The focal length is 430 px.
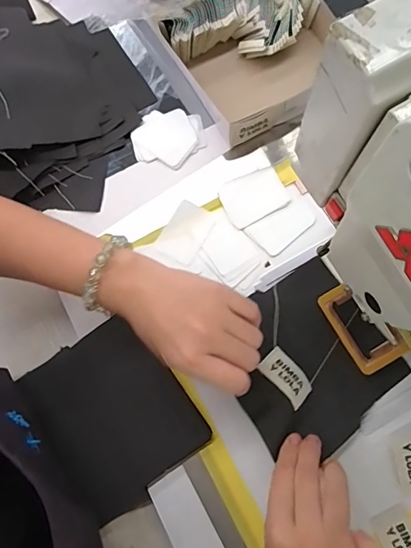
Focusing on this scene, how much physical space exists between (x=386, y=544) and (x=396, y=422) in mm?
101

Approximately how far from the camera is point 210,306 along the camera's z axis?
314 millimetres

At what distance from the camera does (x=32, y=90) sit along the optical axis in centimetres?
45.6

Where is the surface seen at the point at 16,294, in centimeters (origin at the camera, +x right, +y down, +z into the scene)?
(-19.1, 2.1, 43.6)

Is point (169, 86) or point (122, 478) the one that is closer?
point (122, 478)

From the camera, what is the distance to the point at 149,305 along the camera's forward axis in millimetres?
317

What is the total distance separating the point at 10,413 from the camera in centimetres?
32.1

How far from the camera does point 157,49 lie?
528 millimetres

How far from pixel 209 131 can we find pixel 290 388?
0.278m

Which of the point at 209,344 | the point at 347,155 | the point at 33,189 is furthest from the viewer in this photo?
the point at 33,189

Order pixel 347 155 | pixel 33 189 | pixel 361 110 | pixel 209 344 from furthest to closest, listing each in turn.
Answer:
1. pixel 33 189
2. pixel 209 344
3. pixel 347 155
4. pixel 361 110

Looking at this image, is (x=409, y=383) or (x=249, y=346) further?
(x=409, y=383)

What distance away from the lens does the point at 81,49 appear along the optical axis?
0.487m

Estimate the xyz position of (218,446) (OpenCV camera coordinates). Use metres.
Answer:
(0.011, 0.157, 0.385)

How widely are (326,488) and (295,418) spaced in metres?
0.069

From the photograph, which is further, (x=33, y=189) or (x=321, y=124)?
(x=33, y=189)

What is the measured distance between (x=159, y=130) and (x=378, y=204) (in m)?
0.301

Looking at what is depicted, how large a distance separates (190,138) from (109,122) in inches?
3.53

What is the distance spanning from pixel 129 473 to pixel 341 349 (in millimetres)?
215

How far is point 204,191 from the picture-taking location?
0.442 metres

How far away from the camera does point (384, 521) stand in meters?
0.364

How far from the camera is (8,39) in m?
0.480

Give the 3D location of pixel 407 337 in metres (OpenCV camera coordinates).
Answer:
(0.182, 0.057, 0.383)
